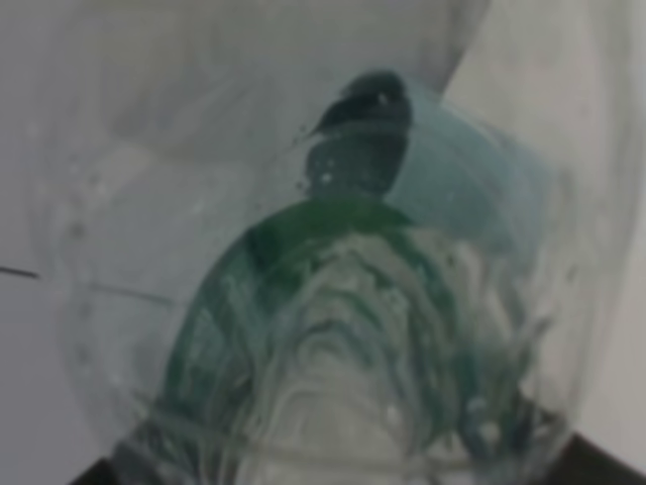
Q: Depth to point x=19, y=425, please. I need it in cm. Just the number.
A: 46.5
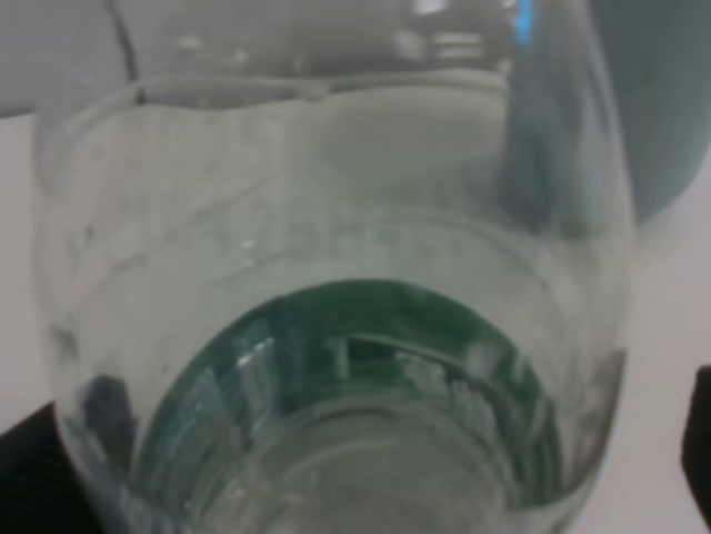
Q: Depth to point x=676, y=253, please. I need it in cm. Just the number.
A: 24.8
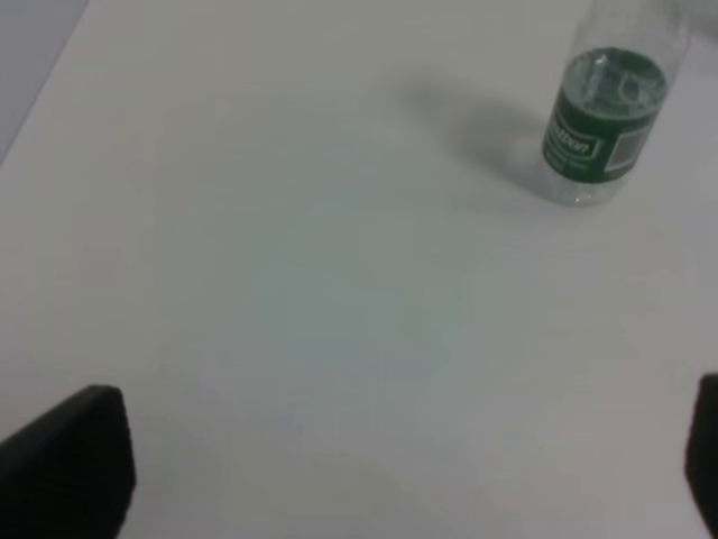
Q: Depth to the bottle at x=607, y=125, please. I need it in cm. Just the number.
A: 39.2
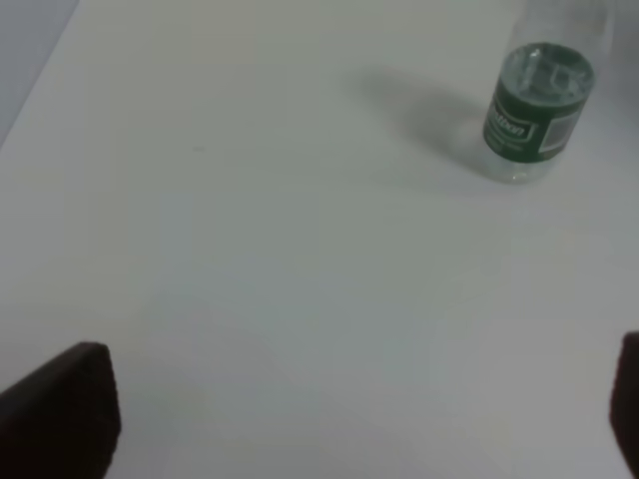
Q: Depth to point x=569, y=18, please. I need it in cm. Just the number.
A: 36.3
